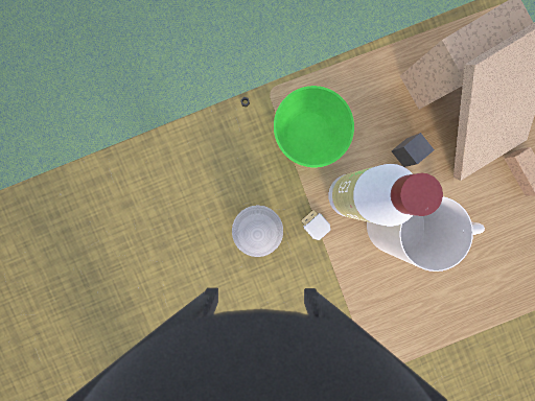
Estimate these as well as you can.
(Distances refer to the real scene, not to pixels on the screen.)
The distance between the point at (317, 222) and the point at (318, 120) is 5 in.
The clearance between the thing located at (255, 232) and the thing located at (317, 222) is 1 in.
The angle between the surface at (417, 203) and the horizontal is 0 deg.
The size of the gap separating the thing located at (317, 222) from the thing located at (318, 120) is 2 in.
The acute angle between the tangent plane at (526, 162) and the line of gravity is 89 deg.
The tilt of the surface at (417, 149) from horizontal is 0 deg.
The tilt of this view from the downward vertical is 2 deg.
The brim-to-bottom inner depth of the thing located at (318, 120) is 1 in.
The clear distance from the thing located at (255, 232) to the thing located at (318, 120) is 2 in.
